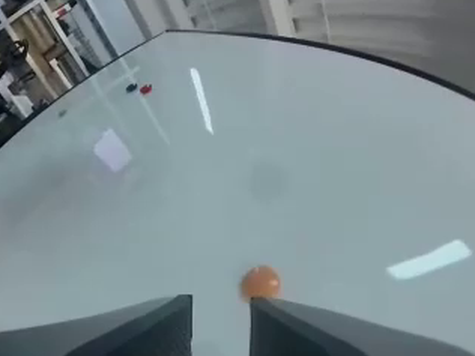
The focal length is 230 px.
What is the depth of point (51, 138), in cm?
50.5
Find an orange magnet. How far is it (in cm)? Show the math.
Location: (262, 283)
Edges: (241, 283), (280, 283)
Span in the image = 280 - 241 = 39 px
Real span ≈ 3.4 cm
Distance = focal length · real span / span in the image = 230 · 3.4 / 39 = 20.1 cm
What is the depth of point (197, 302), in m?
0.193
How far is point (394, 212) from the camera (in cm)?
19.0
